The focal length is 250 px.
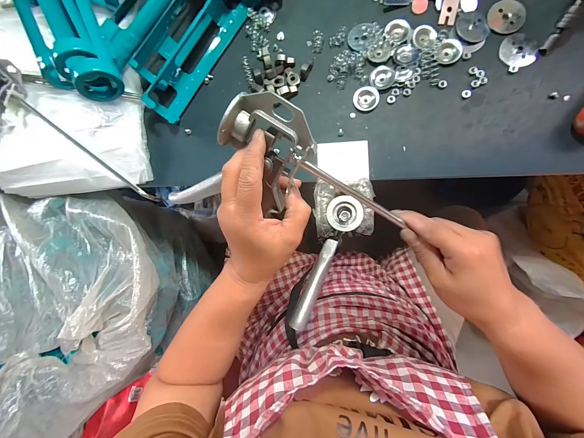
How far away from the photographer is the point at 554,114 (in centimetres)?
33.5

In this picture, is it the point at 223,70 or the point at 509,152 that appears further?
the point at 223,70

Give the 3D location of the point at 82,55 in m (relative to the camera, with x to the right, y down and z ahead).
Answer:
(-0.257, -0.201, 0.311)

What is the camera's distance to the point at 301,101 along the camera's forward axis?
37.8cm

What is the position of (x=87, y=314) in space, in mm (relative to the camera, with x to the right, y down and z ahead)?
(-284, 132, 351)

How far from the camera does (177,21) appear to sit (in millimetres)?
396

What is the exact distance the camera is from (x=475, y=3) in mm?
352

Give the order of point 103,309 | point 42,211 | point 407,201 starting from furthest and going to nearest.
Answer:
point 407,201
point 42,211
point 103,309

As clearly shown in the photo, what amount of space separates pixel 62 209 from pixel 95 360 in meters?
0.270

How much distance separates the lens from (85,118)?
1.295ft

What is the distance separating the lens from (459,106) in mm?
351

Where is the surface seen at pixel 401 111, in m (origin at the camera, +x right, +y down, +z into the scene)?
(0.156, -0.153, 0.359)

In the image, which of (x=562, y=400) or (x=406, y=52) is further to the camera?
(x=406, y=52)

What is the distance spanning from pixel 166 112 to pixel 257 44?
0.176 meters

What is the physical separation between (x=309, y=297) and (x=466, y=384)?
17.3 centimetres

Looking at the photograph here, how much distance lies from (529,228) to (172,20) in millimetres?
941

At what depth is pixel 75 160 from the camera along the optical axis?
40.2 cm

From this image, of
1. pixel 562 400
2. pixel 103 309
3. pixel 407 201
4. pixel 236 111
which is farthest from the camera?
pixel 407 201

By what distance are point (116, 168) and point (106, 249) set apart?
0.142m

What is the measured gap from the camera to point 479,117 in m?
0.346

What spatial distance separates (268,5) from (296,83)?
13.4 cm

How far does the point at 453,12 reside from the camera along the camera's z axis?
1.160 ft
